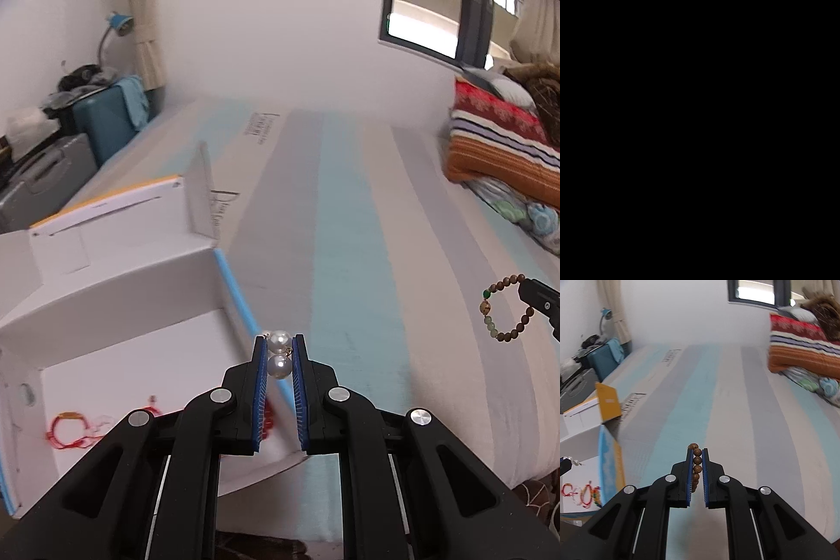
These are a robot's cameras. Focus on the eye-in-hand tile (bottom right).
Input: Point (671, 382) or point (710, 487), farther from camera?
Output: point (671, 382)
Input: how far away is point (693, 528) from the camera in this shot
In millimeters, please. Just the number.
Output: 211
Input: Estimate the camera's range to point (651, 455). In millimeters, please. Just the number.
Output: 345
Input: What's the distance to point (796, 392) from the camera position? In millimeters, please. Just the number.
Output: 572
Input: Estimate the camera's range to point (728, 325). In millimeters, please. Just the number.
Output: 858
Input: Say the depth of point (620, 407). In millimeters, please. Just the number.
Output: 470
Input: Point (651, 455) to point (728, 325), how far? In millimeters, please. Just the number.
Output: 1068
